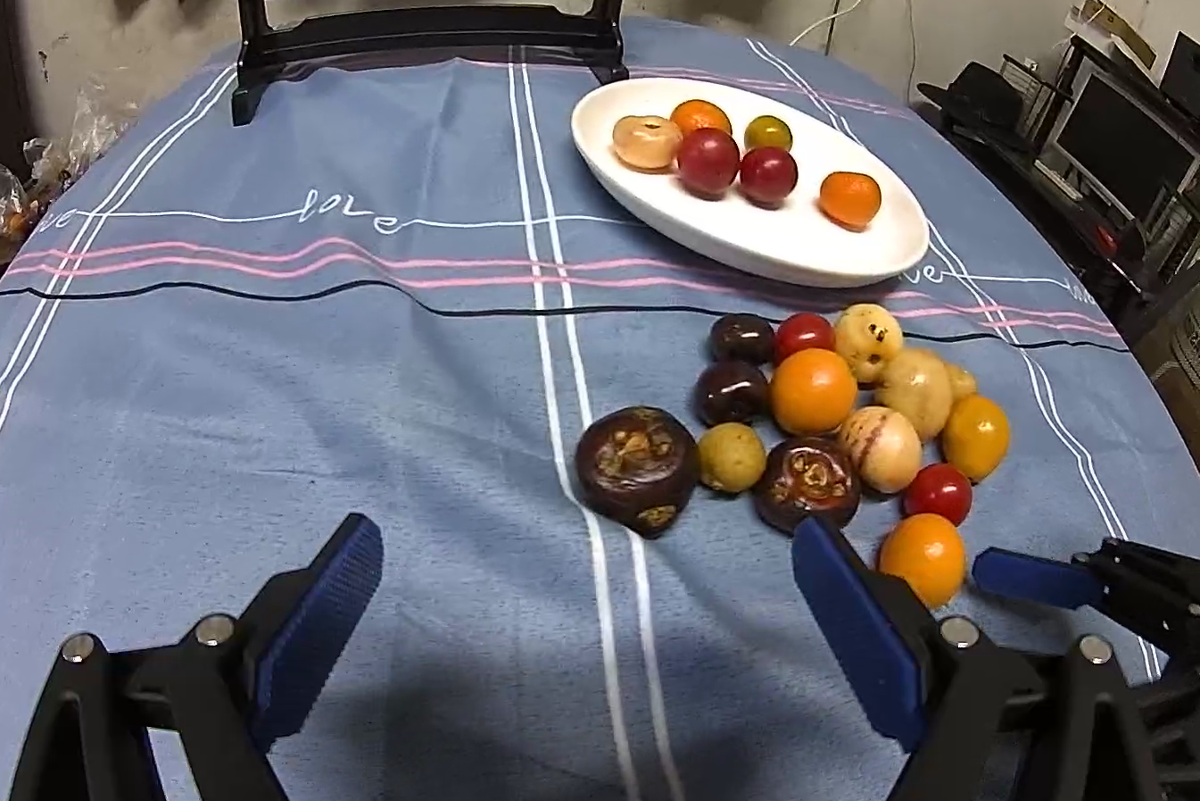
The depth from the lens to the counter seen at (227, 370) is 20.0 centimetres.
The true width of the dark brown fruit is 4.4 centimetres.
